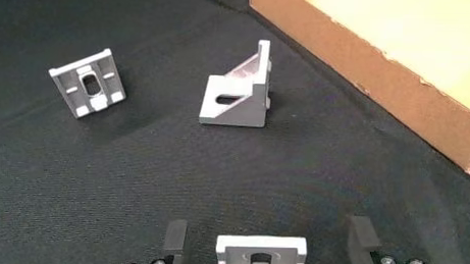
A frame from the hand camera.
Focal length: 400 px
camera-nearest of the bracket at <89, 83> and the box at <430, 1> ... The bracket.
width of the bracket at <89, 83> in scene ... 3.3 centimetres.
